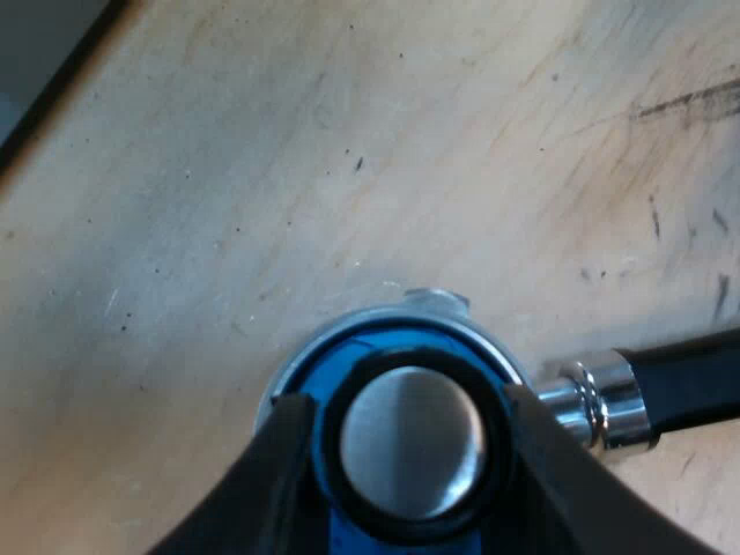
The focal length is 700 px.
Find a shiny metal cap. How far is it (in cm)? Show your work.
Pixel: (412, 438)
Edges: (361, 496), (464, 392)
Size in pixels = sqrt((464 - 361)^2 + (496 - 392)^2) = 146 px
True size: about 1.8 cm
Depth = focal length * true size / size in pixels = 700 * 1.8 / 146 = 8.6 cm
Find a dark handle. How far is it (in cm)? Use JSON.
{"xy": [687, 380], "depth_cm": 15.3}
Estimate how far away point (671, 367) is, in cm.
15.3
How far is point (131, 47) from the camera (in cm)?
16.6
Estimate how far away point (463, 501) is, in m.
0.09
